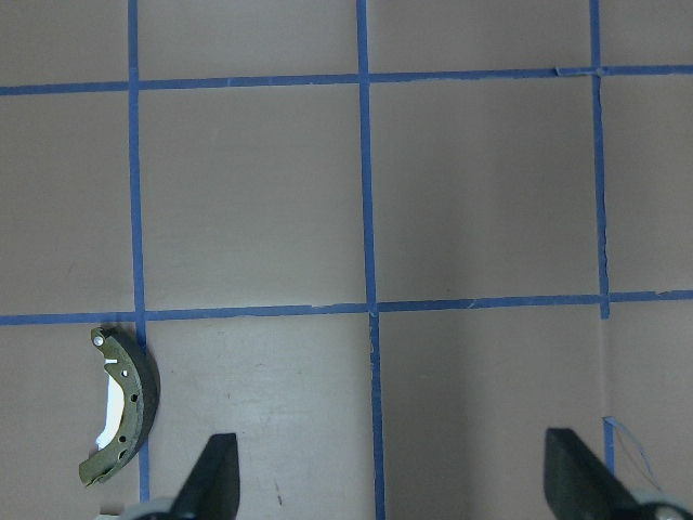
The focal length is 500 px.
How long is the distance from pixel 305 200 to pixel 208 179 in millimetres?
103

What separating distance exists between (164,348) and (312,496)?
21.5cm

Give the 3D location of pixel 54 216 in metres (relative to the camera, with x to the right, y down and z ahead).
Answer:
(-0.303, -0.047, 0.516)

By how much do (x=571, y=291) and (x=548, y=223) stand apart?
75 millimetres

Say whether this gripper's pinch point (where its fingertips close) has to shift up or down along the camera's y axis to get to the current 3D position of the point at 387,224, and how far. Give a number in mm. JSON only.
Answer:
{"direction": "up", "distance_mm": 96}

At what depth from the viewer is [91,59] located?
519 mm

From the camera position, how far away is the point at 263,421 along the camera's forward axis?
0.516 m

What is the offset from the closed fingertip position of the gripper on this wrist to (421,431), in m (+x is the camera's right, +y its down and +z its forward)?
(0.062, 0.118, 0.358)

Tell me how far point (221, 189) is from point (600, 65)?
0.417 meters

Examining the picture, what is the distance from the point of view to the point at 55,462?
512mm

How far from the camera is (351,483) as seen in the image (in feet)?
1.693

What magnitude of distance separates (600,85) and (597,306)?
0.761 feet

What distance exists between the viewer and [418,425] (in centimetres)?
51.8

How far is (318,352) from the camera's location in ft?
1.700

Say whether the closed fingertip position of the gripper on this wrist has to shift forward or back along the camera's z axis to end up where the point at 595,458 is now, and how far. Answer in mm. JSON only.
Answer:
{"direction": "back", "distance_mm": 35}

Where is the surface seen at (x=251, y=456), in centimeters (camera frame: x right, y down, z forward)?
(-10.0, 20.0, 51.5)

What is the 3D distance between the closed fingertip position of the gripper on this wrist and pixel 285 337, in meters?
0.367

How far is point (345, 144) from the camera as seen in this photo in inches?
20.56

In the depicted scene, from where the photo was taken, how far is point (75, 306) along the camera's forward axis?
20.29 inches

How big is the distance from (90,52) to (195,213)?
200 mm

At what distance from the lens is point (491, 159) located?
0.524m

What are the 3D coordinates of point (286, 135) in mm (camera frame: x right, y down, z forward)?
(-65, -131, 521)
